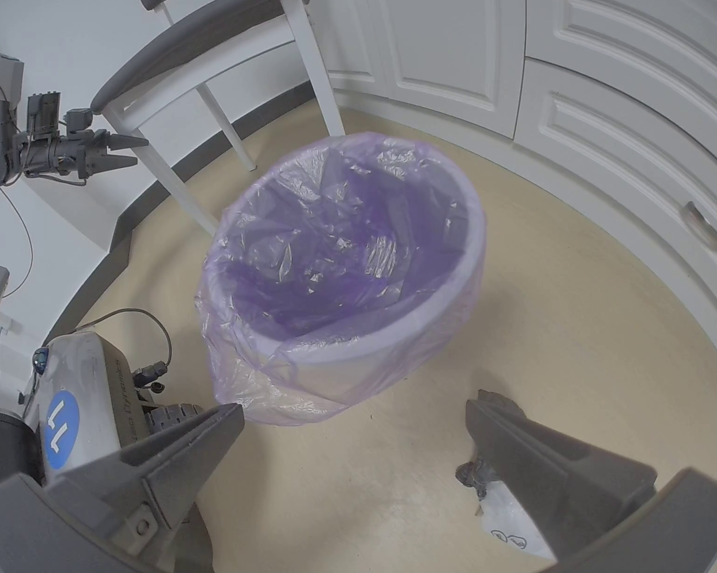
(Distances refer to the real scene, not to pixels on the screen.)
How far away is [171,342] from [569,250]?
0.859 metres

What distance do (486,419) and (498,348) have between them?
300mm

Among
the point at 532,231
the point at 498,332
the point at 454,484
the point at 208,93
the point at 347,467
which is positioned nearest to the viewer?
the point at 454,484

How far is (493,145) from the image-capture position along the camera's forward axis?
18.59 inches

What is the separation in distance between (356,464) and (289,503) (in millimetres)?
123

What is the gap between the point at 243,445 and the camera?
33.1 cm

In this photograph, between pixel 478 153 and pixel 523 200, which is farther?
pixel 478 153

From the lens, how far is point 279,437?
327mm

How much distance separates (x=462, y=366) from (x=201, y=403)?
0.464 metres

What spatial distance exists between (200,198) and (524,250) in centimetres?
99.4

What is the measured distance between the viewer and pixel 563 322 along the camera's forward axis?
1.029 feet

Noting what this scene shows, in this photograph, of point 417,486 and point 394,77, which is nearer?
point 417,486

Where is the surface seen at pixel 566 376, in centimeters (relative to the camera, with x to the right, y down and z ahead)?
(30.4, 13.0, 27.8)

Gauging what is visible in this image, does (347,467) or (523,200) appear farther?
(523,200)

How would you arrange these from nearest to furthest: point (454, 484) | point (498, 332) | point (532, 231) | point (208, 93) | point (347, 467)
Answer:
1. point (454, 484)
2. point (347, 467)
3. point (498, 332)
4. point (532, 231)
5. point (208, 93)

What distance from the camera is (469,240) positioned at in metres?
0.145

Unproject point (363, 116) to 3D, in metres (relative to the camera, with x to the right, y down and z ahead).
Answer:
(0.023, -0.605, 0.758)

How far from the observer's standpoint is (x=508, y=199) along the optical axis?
0.449 m

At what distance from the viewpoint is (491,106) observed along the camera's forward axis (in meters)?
0.396

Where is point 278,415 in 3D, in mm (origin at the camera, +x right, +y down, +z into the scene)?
(-56, 92, 155)

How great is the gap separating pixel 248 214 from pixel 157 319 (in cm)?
53.6

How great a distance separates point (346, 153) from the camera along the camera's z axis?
0.787 feet

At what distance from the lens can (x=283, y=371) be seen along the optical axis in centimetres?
13.8
